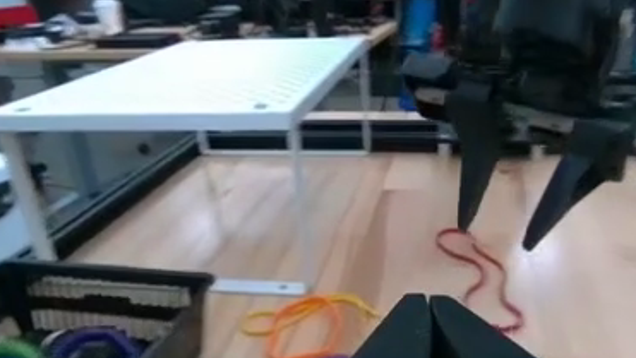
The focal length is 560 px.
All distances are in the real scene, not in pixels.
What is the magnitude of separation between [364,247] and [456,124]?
16.6 centimetres

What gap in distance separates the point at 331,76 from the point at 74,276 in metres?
0.24

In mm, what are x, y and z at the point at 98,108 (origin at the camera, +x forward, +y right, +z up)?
(399, -147, 46)

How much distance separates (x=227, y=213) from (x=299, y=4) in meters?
1.70

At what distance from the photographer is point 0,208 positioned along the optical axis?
57.47 inches

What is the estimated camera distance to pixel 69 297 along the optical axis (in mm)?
368

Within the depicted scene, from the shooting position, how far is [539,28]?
28.0 cm

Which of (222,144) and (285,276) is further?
(222,144)

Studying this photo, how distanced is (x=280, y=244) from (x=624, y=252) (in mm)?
286

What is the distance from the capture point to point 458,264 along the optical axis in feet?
1.40

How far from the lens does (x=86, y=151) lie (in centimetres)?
282.7

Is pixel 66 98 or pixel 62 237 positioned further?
pixel 62 237

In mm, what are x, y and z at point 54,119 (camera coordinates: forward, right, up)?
(393, -174, 39)

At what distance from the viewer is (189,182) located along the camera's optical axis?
0.64 m

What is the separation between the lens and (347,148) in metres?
0.71

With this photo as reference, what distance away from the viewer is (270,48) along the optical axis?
597mm

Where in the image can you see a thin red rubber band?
(487, 278)
